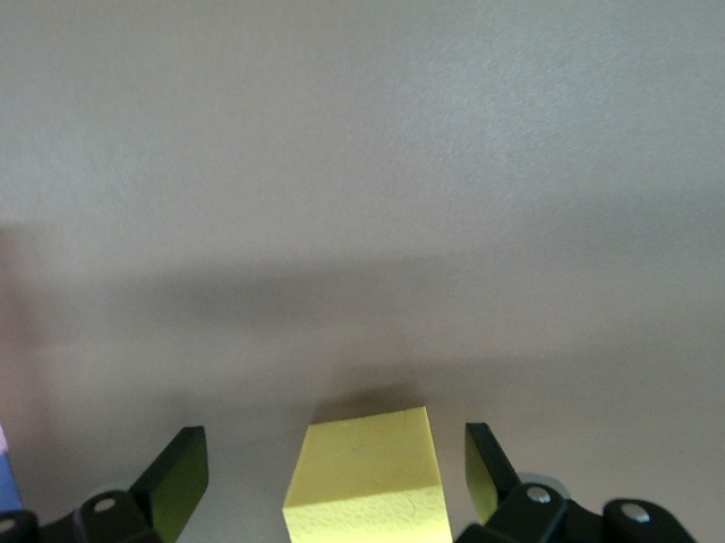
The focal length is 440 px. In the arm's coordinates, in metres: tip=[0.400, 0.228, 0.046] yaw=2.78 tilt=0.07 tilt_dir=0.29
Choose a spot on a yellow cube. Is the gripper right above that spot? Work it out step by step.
Yellow cube: pixel (365, 475)
Spot straight below the gripper: (348, 377)
Gap right in the image ≈ 0.010 m
Gap up in the image ≈ -0.024 m
Image right, in the arm's axes = (cos(yaw), sin(yaw)) = (cos(2.78), sin(2.78)) = (-0.935, 0.354)
Image up, in the arm's axes = (-sin(yaw), cos(yaw)) = (-0.354, -0.935)
Move = gap right × image right + gap up × image up = 0.010 × (-0.935, 0.354) + (-0.024) × (-0.354, -0.935) = (-0.001, 0.026) m
New position = tip + move = (0.400, 0.228) + (-0.001, 0.026) = (0.399, 0.254) m
Length of the move = √((-0.001)² + 0.026²) = 0.026 m
Lined up (within 0.02 m)? 0.026 ≥ 0.02, so no
